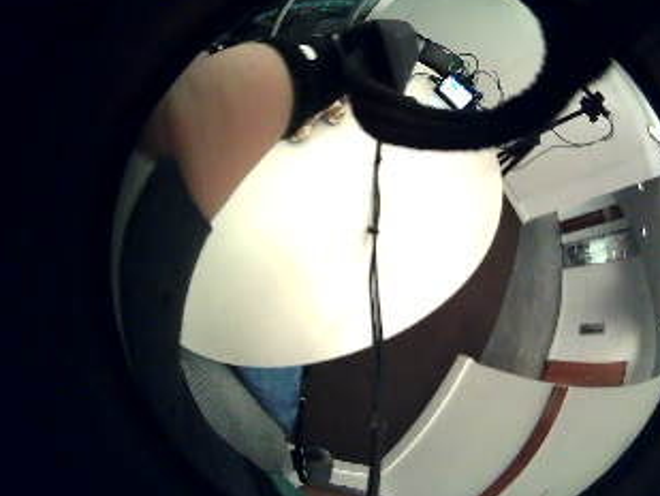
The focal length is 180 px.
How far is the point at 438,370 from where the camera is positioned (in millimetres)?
910

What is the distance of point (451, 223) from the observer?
238 mm

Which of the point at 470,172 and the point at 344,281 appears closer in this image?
the point at 344,281

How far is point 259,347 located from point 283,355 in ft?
0.096

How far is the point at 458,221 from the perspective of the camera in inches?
9.45

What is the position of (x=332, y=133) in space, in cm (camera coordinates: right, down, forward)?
(-1.0, -19.0, 25.8)

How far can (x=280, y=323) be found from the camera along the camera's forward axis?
18.7cm

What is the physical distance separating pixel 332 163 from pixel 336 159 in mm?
11

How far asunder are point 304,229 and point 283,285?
0.228ft

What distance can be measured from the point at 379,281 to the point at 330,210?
0.109m

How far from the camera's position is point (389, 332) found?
19.5 centimetres

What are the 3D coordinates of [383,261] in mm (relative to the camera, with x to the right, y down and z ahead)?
(67, 18, 215)

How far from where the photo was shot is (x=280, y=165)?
0.767 feet

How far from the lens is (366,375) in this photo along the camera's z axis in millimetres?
921

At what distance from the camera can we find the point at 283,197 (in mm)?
222

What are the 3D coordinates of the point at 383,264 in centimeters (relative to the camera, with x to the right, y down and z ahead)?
(6.7, 2.1, 21.5)

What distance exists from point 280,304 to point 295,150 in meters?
0.213

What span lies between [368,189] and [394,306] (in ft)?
0.540

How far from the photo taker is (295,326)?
7.40 inches
